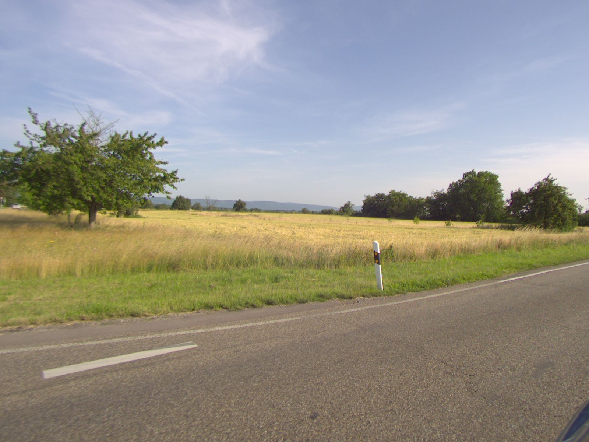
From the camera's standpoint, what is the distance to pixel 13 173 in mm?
22564

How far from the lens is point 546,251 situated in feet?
52.1

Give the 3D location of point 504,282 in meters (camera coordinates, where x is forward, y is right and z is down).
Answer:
(8.63, 5.05, 1.42)

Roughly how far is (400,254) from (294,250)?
3925mm

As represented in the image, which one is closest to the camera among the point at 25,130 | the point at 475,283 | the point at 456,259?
the point at 475,283

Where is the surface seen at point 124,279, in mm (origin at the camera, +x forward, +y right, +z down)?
(9547, -4346, 1451)

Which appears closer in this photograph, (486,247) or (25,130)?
(486,247)

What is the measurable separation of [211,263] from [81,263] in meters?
3.57

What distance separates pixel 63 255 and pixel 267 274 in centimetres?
621

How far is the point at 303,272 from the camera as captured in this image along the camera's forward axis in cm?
1061

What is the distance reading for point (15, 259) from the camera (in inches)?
412

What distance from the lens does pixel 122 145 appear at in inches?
924

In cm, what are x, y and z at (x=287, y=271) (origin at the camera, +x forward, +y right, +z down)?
(1100, -20, 145)

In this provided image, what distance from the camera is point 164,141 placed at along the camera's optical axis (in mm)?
25768

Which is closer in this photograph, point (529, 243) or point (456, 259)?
point (456, 259)

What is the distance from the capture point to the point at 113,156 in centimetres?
2370

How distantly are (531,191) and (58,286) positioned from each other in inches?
1588

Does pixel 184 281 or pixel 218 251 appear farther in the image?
pixel 218 251

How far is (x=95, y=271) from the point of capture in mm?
10490

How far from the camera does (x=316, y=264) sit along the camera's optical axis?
12.1 meters

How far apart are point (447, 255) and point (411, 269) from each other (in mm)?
4812

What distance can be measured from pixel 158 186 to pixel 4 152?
8596mm

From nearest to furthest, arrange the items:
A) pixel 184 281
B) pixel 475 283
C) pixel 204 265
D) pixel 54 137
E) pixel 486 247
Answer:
pixel 475 283, pixel 184 281, pixel 204 265, pixel 486 247, pixel 54 137
